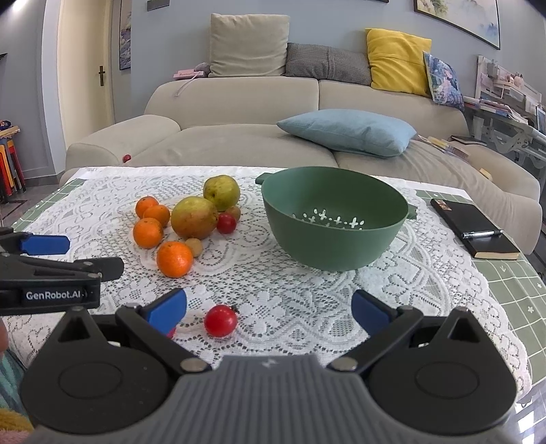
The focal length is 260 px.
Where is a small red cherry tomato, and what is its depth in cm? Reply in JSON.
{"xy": [221, 320], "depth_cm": 22.3}
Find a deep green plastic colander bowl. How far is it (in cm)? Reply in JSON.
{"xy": [334, 218], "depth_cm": 42.6}
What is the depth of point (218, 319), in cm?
22.4
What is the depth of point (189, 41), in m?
1.233
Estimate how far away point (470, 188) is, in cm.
67.7
